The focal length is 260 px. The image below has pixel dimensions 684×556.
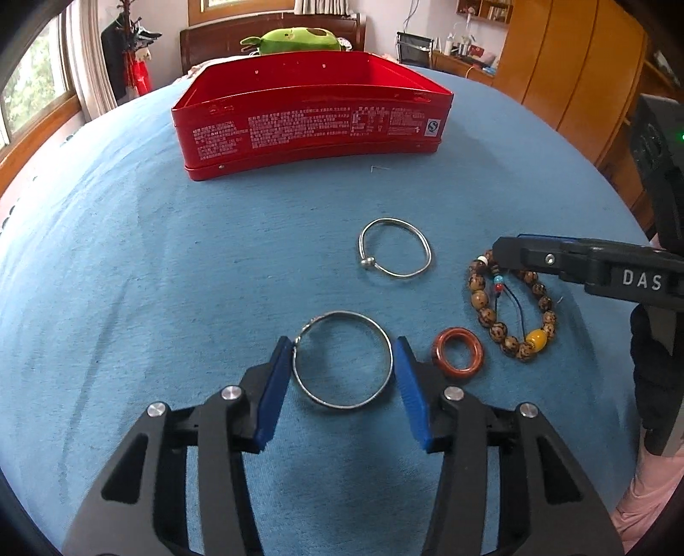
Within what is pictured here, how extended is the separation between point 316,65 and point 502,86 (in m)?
2.01

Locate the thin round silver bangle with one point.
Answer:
[342,361]

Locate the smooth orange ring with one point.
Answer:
(458,354)

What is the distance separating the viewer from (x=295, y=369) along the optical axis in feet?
0.38

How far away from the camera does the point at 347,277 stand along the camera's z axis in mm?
147

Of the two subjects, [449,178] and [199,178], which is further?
[449,178]

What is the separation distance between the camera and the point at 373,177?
7.93 inches

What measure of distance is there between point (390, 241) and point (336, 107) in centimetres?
11.7

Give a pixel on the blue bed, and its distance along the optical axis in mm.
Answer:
[128, 256], 140 mm

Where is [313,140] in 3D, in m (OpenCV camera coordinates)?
(-0.024, -0.116, 0.195)

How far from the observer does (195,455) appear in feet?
0.29

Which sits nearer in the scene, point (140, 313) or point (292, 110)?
point (140, 313)

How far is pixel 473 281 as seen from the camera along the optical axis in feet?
0.48

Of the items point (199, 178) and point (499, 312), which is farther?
point (199, 178)

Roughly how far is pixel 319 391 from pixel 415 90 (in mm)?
233

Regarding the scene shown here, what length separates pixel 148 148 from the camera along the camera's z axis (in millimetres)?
224

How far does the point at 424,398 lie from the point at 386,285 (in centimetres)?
7.9

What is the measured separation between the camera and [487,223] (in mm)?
187

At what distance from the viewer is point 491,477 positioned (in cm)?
9.1

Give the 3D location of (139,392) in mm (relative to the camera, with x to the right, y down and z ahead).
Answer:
(-106, 58, 97)
